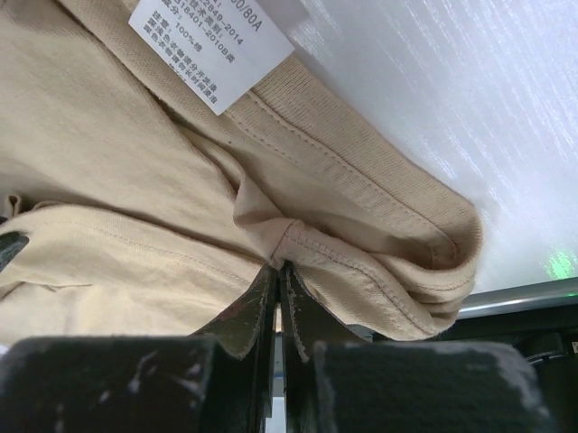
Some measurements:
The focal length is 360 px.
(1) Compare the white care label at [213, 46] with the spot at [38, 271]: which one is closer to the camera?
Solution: the white care label at [213, 46]
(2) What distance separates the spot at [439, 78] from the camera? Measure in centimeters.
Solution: 8.4 cm
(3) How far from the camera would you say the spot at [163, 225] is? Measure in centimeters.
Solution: 15.6 cm
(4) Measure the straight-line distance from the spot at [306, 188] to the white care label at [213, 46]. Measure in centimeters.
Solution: 5.3 cm
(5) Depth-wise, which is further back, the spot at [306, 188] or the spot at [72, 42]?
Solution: the spot at [306, 188]
